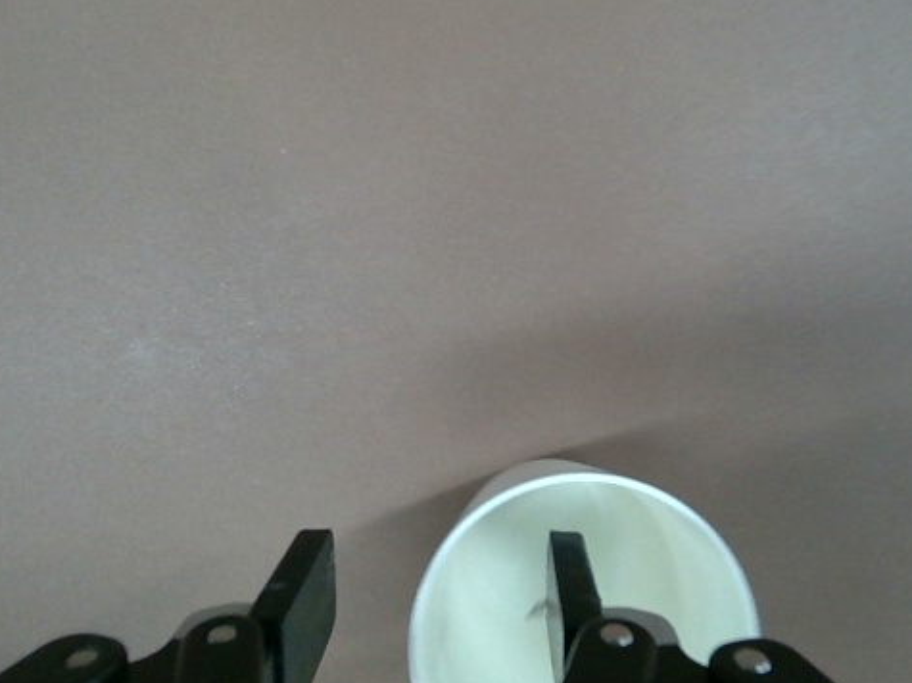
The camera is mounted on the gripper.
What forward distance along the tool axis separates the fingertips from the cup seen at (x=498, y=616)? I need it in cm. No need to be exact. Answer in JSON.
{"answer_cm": 7}
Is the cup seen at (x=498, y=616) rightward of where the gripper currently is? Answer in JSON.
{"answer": true}
